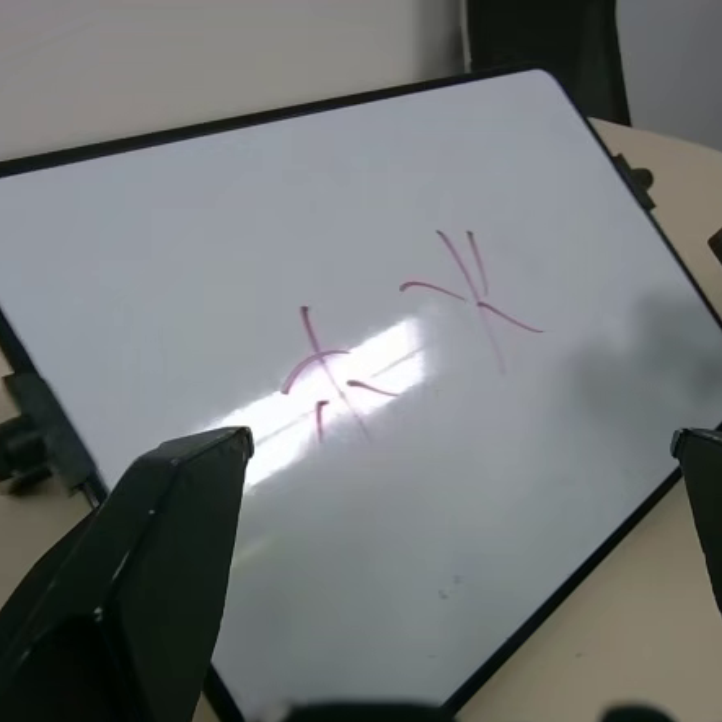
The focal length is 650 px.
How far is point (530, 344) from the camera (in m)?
0.246
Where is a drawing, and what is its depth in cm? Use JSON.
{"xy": [486, 308], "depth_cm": 24.1}
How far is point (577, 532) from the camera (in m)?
0.227
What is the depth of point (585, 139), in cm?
31.4
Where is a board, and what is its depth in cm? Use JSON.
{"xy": [418, 284], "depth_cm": 22.9}
